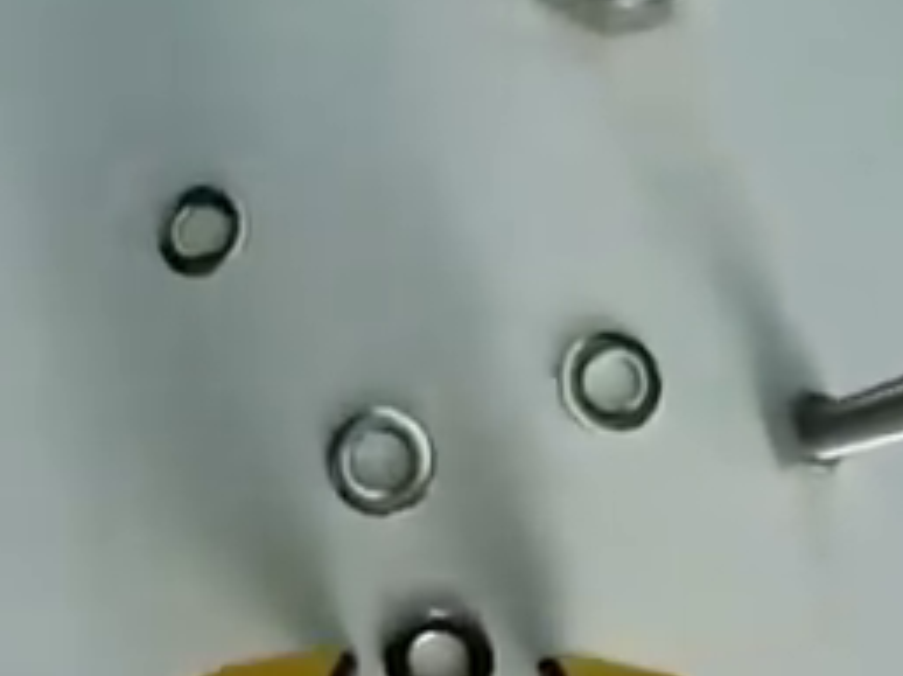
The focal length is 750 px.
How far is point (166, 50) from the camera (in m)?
0.154
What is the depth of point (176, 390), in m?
0.134
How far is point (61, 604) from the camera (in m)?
0.124
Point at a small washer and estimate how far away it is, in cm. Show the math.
Location: (383, 453)
Opposite edges: (381, 408), (381, 513)
Size in the image = 513 - 408 = 105 px
Real size ≈ 1.9 cm
Distance = focal length × real size / size in the image = 750 × 1.9 / 105 = 13.6 cm
